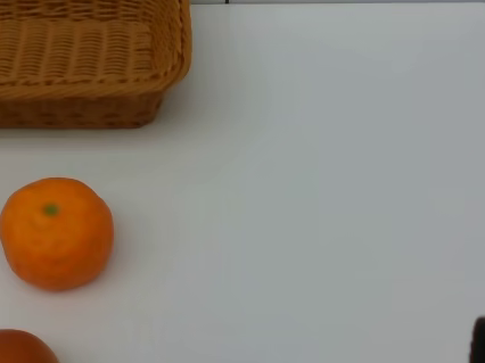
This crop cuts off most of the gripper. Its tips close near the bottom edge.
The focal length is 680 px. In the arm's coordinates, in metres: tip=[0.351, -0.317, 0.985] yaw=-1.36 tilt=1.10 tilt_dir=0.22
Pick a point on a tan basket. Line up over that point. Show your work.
Tan basket: pixel (3, 110)
Going straight down, the gripper lands: below the image
Error right in the image ~ -0.134 m
Error up in the image ~ 0.321 m
Image right, in the arm's axes = (cos(yaw), sin(yaw)) = (cos(-1.36), sin(-1.36)) = (0.209, -0.978)
Image up, in the arm's axes = (-sin(yaw), cos(yaw)) = (0.978, 0.209)
Move = error right * image right + error up * image up = -0.134 * (0.209, -0.978) + 0.321 * (0.978, 0.209) = (0.286, 0.198) m
Target = tip + move = (0.351, -0.317) + (0.286, 0.198) = (0.637, -0.119) m
Distance to move = sqrt(0.286**2 + 0.198**2) = 0.348 m
Lined up before moving (within 0.02 m)? 0.348 >= 0.02, so no
